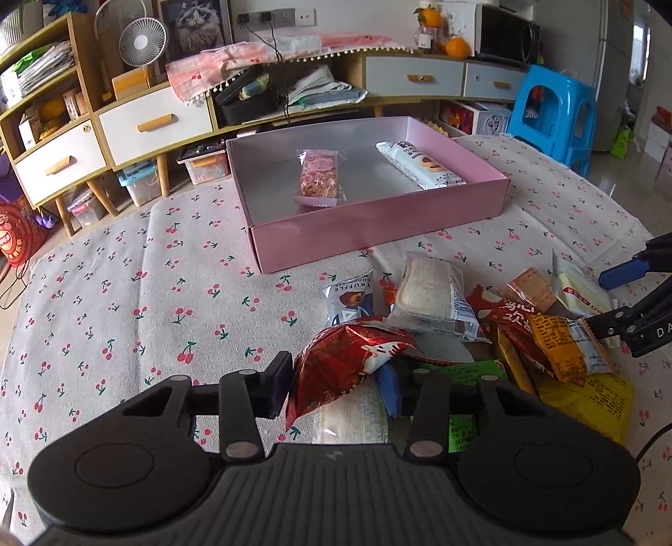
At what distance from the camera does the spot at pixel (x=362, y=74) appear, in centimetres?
91.4 centimetres
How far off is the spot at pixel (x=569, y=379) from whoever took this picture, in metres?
0.129 metres
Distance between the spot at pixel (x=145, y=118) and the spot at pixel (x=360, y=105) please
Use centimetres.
73.2 centimetres
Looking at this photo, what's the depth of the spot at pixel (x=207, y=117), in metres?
0.833 metres
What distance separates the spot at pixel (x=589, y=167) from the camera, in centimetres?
108.9 centimetres
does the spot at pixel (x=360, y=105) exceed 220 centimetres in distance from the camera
no
